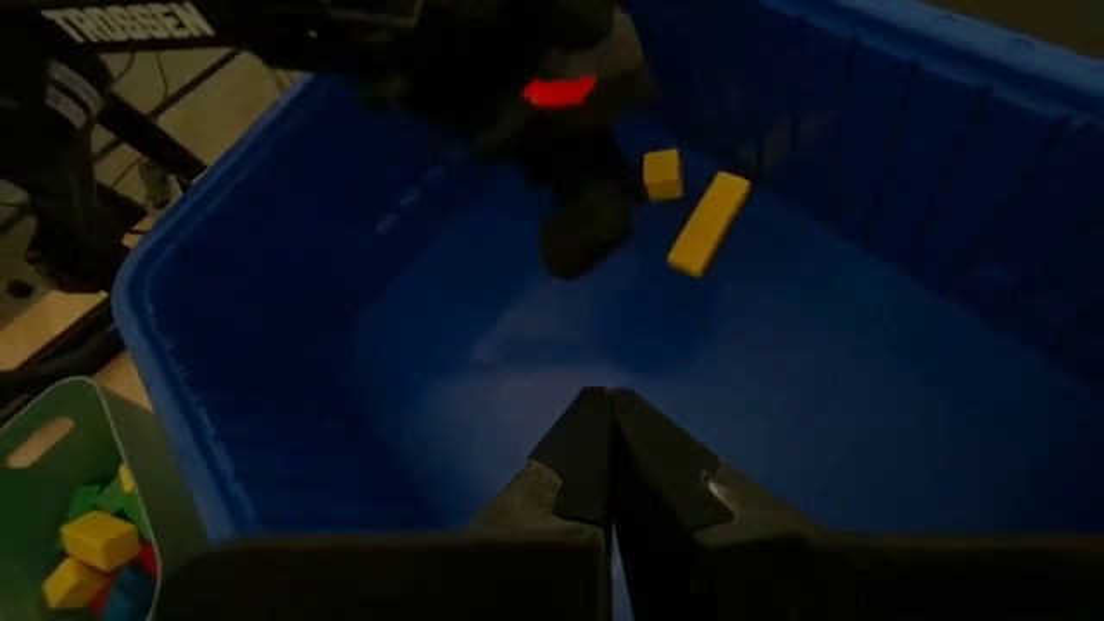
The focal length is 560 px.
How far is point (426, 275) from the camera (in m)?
0.554
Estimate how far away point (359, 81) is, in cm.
30.0
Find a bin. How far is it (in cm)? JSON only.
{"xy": [366, 351], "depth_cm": 54.2}
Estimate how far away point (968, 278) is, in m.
0.341
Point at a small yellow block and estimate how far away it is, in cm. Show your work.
Location: (692, 252)
Edges: (681, 270), (735, 176)
Size in pixels = √((735 − 681)² + (270 − 176)²) = 108 px
Physical size ≈ 8.8 cm
Distance = focal length × physical size ÷ size in pixels = 560 × 8.8 ÷ 108 = 45.6 cm
